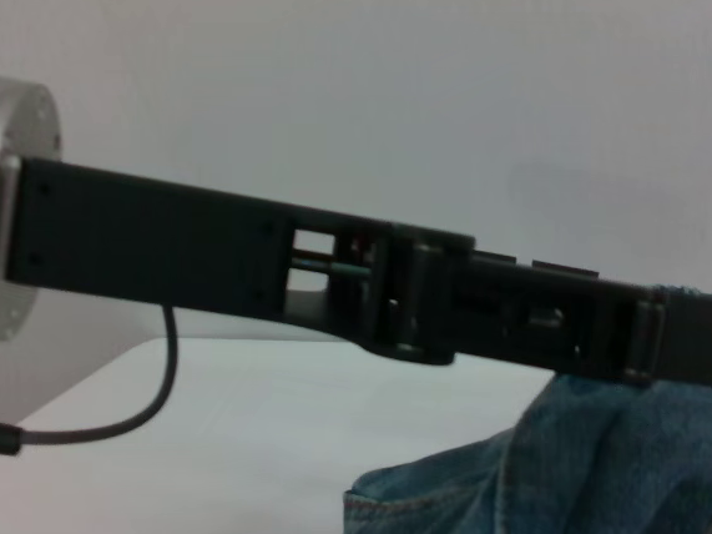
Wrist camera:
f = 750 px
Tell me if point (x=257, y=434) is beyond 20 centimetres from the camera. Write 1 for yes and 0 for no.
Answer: 1
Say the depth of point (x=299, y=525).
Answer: 38.5 centimetres.
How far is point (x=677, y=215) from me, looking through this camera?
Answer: 38.2 centimetres.
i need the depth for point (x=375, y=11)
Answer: 42.3 centimetres.
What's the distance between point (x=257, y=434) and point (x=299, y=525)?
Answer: 11.4 centimetres.
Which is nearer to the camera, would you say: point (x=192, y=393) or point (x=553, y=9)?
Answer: Point (x=553, y=9).
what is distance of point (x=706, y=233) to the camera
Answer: 37.9 centimetres.
